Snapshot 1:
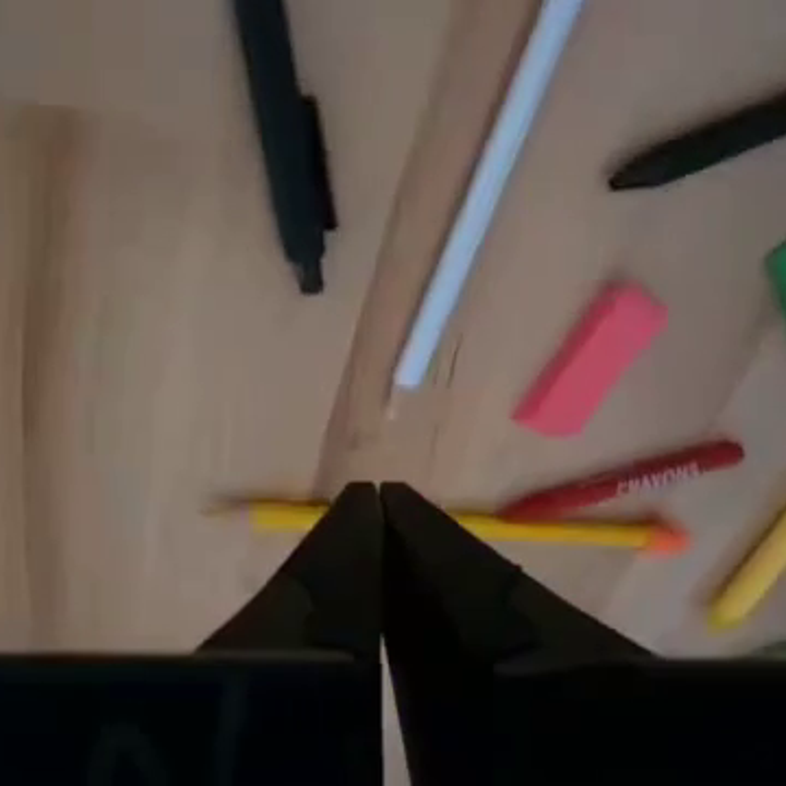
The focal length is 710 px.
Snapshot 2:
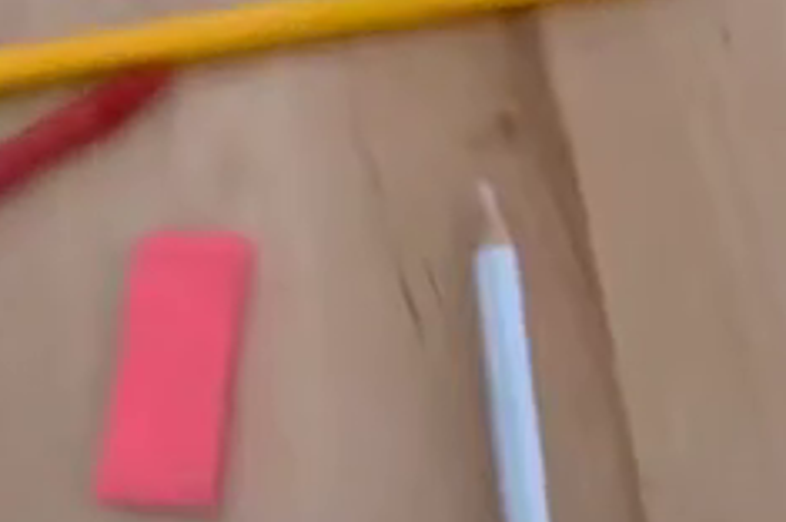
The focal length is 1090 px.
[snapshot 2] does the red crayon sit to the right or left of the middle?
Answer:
Left
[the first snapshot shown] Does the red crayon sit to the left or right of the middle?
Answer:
Right
